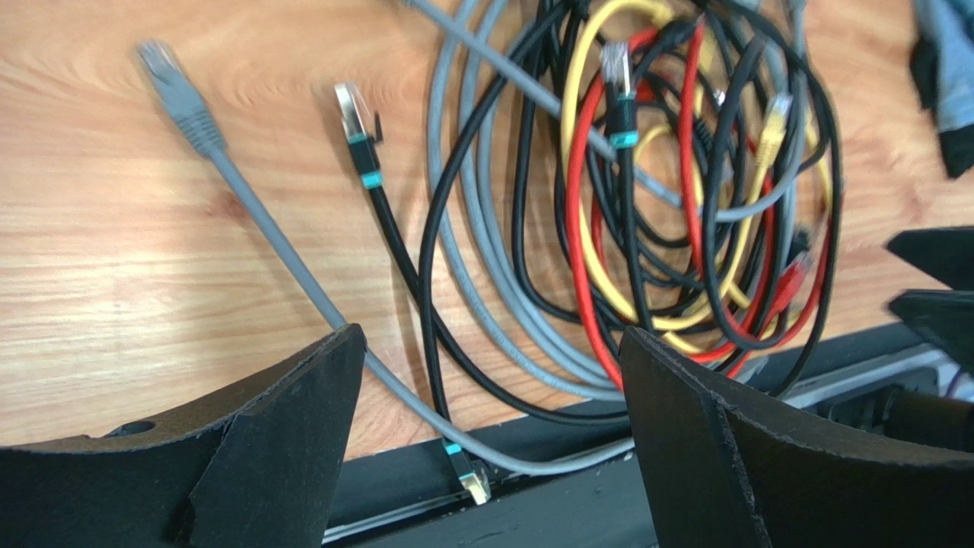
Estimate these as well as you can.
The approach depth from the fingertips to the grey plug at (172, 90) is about 87 mm.
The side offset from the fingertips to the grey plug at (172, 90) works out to 119 mm to the left.
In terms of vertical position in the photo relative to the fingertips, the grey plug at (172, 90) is further up.
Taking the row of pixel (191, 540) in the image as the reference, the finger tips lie above it.
